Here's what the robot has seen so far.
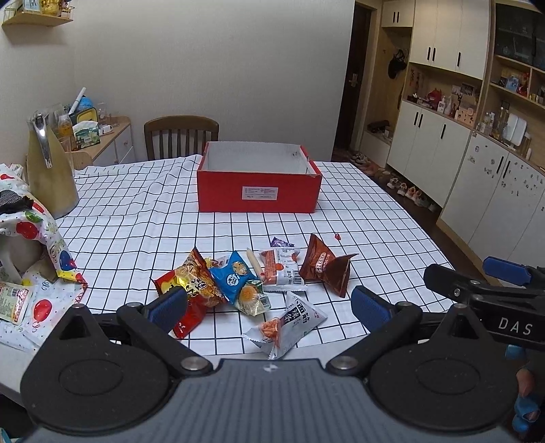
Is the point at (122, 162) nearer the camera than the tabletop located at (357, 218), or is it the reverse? The tabletop located at (357, 218)
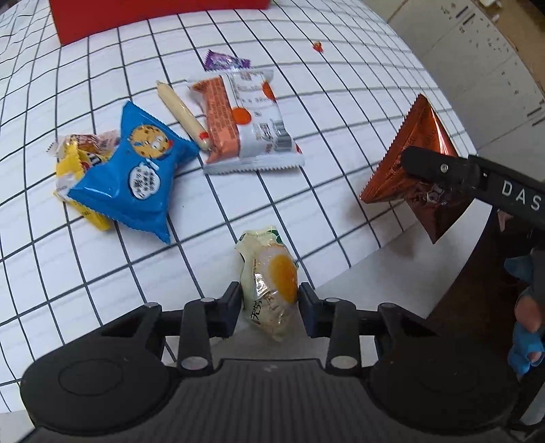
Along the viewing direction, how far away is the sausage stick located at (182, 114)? 17.8 centimeters
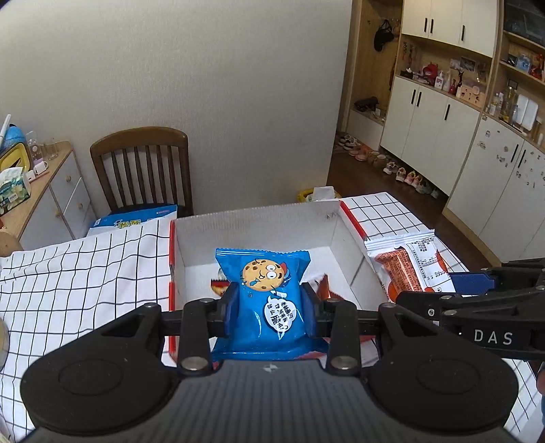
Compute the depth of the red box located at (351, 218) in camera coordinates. 38.1 centimeters
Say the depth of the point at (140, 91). 79.5 centimeters
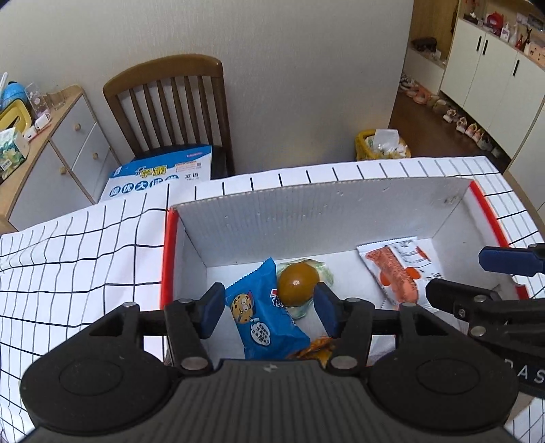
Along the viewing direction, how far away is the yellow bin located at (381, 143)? 101.9 centimeters
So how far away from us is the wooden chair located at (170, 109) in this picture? 80.1 centimeters
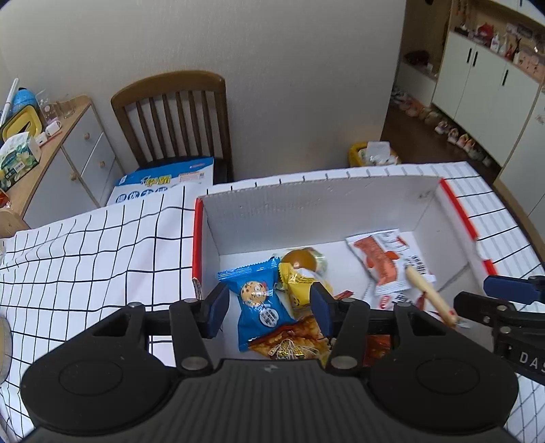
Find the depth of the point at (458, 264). 22.3 centimeters
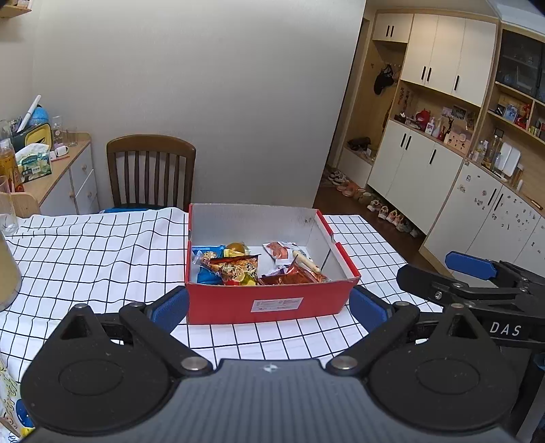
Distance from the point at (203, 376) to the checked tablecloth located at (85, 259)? 51.7 centimeters
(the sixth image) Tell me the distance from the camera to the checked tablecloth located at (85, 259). 42.3 centimeters
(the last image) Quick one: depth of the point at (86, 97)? 79.7 centimeters
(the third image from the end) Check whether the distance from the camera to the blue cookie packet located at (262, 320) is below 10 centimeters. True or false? False
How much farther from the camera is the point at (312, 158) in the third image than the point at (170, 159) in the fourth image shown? 49.1 centimeters
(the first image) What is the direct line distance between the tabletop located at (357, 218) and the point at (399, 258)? 15.4 centimeters
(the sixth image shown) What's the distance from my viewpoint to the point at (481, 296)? 10.9 centimeters
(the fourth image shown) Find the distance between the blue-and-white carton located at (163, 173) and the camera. 76.8 centimeters
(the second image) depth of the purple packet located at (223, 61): 20.0 centimeters
